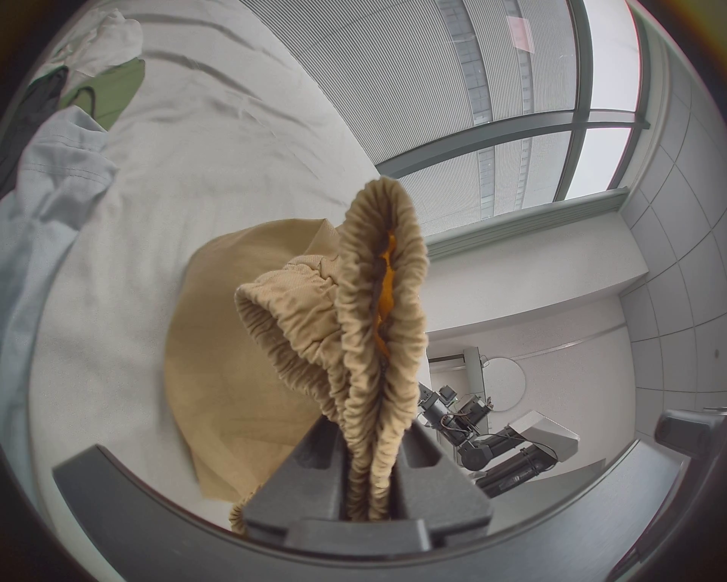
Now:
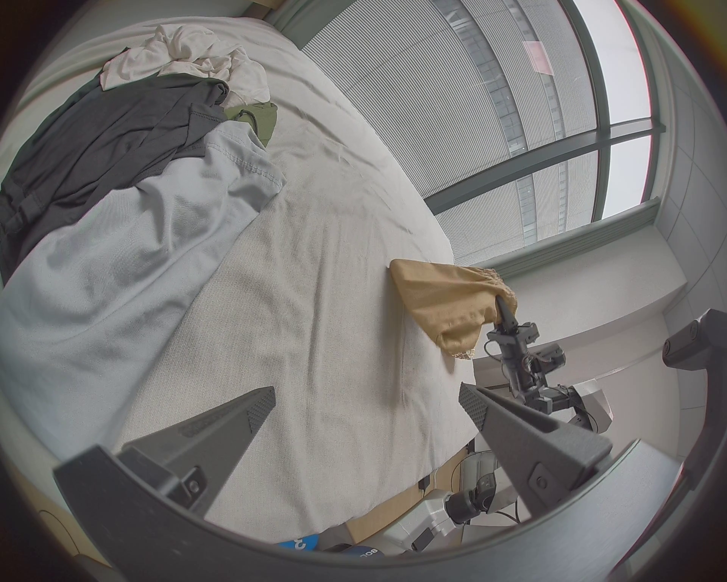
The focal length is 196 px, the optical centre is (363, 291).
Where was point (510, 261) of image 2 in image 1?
[468, 233]
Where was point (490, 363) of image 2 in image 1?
[445, 335]
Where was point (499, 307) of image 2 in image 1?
moved
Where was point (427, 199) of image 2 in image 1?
[380, 165]
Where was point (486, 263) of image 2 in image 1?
[440, 235]
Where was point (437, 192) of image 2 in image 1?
[392, 157]
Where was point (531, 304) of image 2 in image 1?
[486, 278]
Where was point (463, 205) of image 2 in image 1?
[418, 174]
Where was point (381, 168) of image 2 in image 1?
[314, 126]
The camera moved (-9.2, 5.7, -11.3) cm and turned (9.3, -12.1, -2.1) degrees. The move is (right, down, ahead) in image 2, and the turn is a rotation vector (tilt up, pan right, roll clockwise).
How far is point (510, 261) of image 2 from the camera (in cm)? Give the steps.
Match in image 1: (468, 233)
Lens distortion: too large to triangulate
Depth ≈ 156.4 cm
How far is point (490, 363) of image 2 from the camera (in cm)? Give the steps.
Match in image 1: (445, 335)
Lens distortion: too large to triangulate
Depth ≈ 191.1 cm
